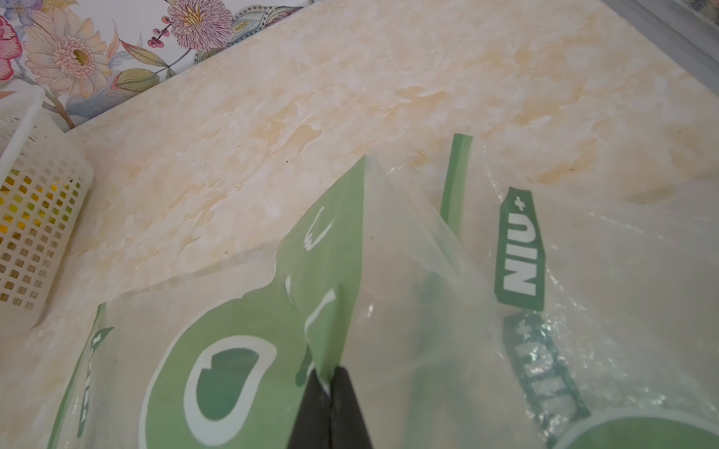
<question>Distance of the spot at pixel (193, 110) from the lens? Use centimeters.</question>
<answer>40.5</answer>
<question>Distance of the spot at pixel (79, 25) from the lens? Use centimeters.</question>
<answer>40.3</answer>
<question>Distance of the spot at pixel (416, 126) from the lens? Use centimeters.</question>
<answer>29.3</answer>
